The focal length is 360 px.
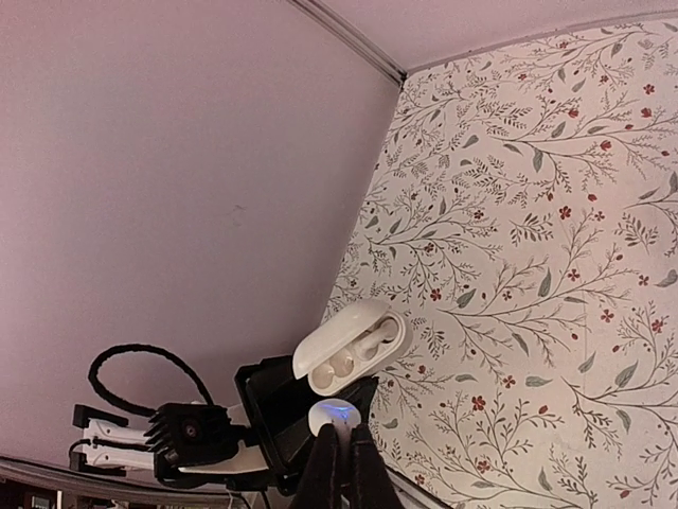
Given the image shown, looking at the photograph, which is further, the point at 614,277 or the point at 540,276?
the point at 540,276

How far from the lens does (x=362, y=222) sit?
0.671 meters

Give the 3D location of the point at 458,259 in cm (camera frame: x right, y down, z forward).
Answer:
(16.2, 1.0, 47.9)

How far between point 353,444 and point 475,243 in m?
0.430

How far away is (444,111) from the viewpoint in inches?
23.56

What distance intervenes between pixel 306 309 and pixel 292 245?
0.132m

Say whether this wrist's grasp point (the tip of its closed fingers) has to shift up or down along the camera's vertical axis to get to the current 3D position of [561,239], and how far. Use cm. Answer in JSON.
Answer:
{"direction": "up", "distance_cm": 6.8}

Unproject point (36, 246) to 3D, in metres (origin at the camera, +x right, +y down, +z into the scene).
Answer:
(-0.464, -0.009, 0.416)

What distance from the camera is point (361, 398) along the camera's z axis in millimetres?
195

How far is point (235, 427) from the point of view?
21.7cm

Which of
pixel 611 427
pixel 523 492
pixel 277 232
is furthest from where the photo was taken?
pixel 277 232

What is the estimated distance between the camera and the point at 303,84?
662 millimetres

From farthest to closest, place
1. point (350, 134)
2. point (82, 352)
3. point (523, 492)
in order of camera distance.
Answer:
point (350, 134), point (82, 352), point (523, 492)

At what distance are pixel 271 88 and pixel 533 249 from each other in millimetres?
526

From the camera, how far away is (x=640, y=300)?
0.276m

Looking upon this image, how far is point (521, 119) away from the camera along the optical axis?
46.4 cm

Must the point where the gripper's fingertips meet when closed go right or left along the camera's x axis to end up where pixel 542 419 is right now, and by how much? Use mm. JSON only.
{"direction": "right", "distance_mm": 214}

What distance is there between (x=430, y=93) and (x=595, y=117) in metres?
0.346

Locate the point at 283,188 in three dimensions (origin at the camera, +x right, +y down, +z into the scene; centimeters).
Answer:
(-10.6, -11.9, 66.4)

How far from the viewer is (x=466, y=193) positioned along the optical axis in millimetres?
504

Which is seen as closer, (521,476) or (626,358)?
(626,358)

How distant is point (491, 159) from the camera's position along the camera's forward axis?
488mm

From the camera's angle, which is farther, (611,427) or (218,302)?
(218,302)

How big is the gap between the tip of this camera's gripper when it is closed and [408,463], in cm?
40.3

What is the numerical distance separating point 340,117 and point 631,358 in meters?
0.663

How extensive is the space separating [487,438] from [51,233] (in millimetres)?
661

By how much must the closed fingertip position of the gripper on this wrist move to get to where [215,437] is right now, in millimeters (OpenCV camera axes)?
(-74, 56, 91)
